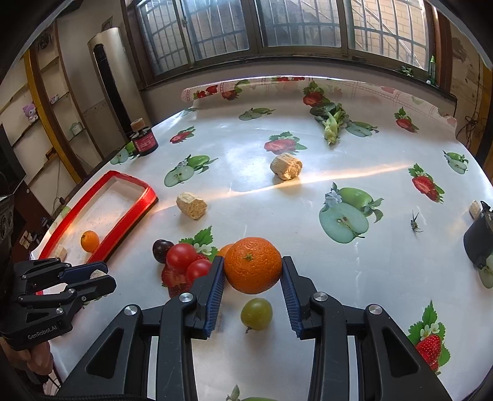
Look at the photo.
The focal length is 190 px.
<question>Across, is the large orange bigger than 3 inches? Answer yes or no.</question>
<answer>no</answer>
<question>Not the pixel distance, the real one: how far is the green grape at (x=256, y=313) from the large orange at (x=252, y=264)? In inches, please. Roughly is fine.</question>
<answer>2</answer>
